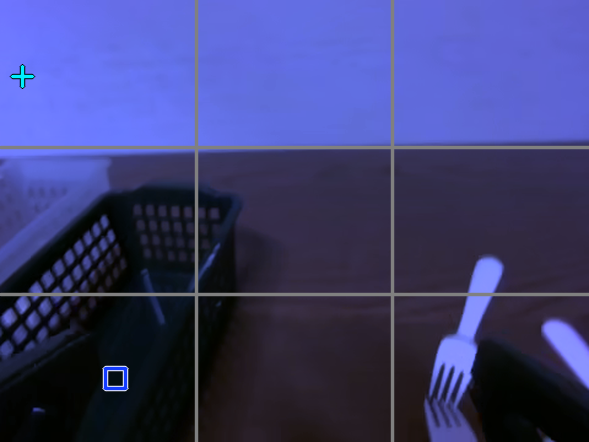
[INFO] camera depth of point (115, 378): 11.2 in
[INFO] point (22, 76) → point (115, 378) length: 19.8 in
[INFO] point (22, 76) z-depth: 22.1 in
